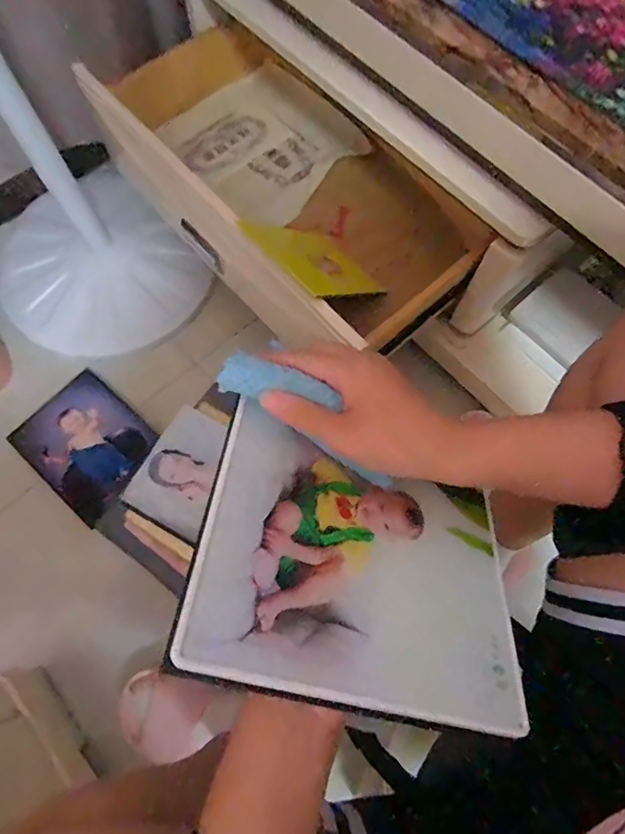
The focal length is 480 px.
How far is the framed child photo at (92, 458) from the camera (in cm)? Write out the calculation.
Edge pixels: (38, 409), (121, 494)
Physical size ≈ 17.6 cm
Apparent size = √((121 - 38)² + (494 - 409)²) = 119 px
Distance from the camera = focal length · physical size / apparent size = 480 · 17.6 / 119 = 71.0 cm
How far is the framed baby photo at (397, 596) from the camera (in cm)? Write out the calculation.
Edge pixels: (175, 619), (527, 717)
Physical size ≈ 22.1 cm
Apparent size = √((527 - 175)² + (717 - 619)²) = 365 px
Distance from the camera = focal length · physical size / apparent size = 480 · 22.1 / 365 = 29.1 cm
